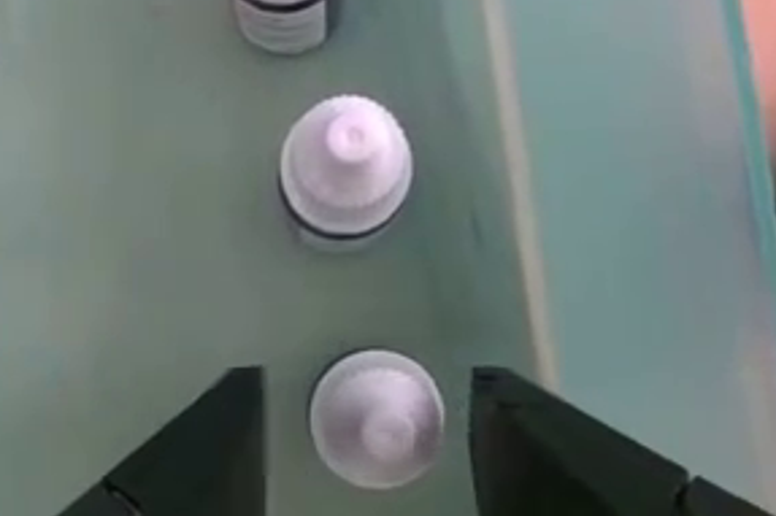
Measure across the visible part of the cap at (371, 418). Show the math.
True size ≈ 1.7 cm
Opposite edges: (309, 418), (442, 418)
Size in pixels = 442 − 309 = 133 px
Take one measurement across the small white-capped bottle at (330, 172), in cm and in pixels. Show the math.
True size ≈ 1.7 cm
Opposite edges: (279, 172), (412, 172)
Size in pixels = 412 − 279 = 133 px
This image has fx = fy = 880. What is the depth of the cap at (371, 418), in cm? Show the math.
Depth = focal length × true size / size in pixels = 880 × 1.7 / 133 = 11.2 cm
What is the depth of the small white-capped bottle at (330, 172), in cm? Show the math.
Depth = focal length × true size / size in pixels = 880 × 1.7 / 133 = 11.2 cm
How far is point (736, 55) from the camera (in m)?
0.150
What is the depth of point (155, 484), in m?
0.073
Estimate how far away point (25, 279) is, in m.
0.150
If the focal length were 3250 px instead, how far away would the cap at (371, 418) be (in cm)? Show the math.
Depth = focal length × true size / size in pixels = 3250 × 1.7 / 133 = 41.5 cm
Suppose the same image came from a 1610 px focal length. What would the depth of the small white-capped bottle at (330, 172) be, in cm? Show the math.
Depth = focal length × true size / size in pixels = 1610 × 1.7 / 133 = 20.6 cm
